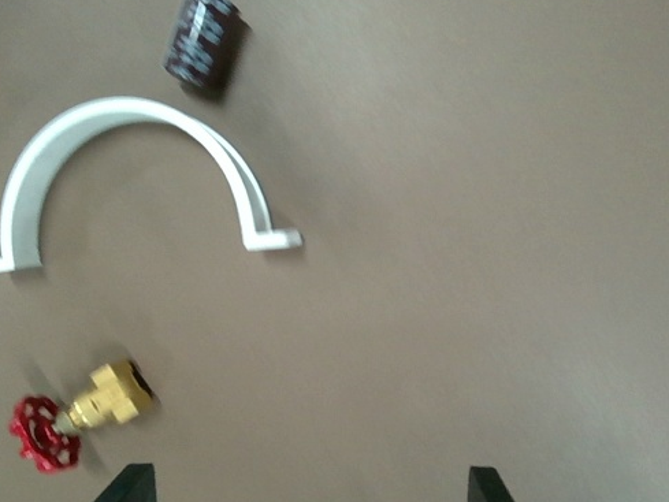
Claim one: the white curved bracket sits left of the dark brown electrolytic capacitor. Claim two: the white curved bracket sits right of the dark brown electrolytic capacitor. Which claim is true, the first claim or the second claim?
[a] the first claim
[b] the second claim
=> [a] the first claim
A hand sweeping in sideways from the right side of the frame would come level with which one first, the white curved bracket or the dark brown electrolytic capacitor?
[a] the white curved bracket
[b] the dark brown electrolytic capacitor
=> [b] the dark brown electrolytic capacitor
